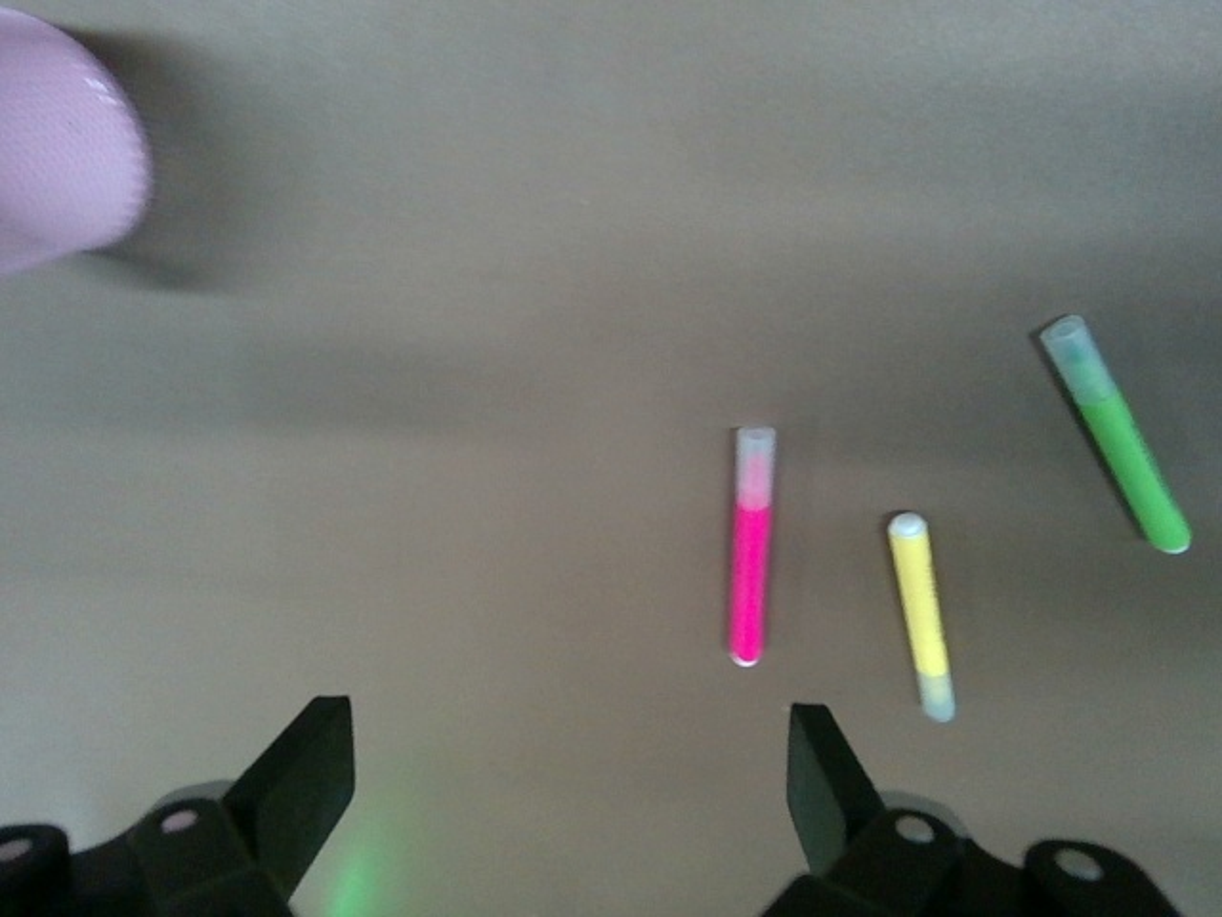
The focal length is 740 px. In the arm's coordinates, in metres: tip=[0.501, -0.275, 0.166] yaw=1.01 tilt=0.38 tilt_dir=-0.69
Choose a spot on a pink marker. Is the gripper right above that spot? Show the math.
Pink marker: pixel (757, 440)
Where the gripper would land: (612, 424)
Gap right in the picture ≈ 0.063 m
Gap up in the picture ≈ -0.004 m
Picture right, in the arm's axes = (cos(yaw), sin(yaw)) = (cos(1.01), sin(1.01)) = (0.532, 0.847)
Picture up, in the arm's axes = (-sin(yaw), cos(yaw)) = (-0.847, 0.532)
Move = gap right * picture right + gap up * picture up = 0.063 * (0.532, 0.847) + (-0.004) * (-0.847, 0.532) = (0.037, 0.051) m
New position = tip + move = (0.501, -0.275) + (0.037, 0.051) = (0.538, -0.224) m
Length of the move = sqrt(0.037^2 + 0.051^2) = 0.063 m
Lined up (within 0.02 m)? 0.063 >= 0.02, so no
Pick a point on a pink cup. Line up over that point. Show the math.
Pink cup: pixel (73, 151)
Where the gripper would land: (612, 424)
Gap right in the picture ≈ -0.171 m
Gap up in the picture ≈ 0.117 m
Picture right, in the arm's axes = (cos(yaw), sin(yaw)) = (cos(1.01), sin(1.01)) = (0.532, 0.847)
Picture up, in the arm's axes = (-sin(yaw), cos(yaw)) = (-0.847, 0.532)
Move = gap right * picture right + gap up * picture up = -0.171 * (0.532, 0.847) + 0.117 * (-0.847, 0.532) = (-0.190, -0.083) m
New position = tip + move = (0.501, -0.275) + (-0.190, -0.083) = (0.311, -0.358) m
Length of the move = sqrt((-0.190)^2 + (-0.083)^2) = 0.207 m
Lined up before moving (within 0.02 m)? 0.207 >= 0.02, so no
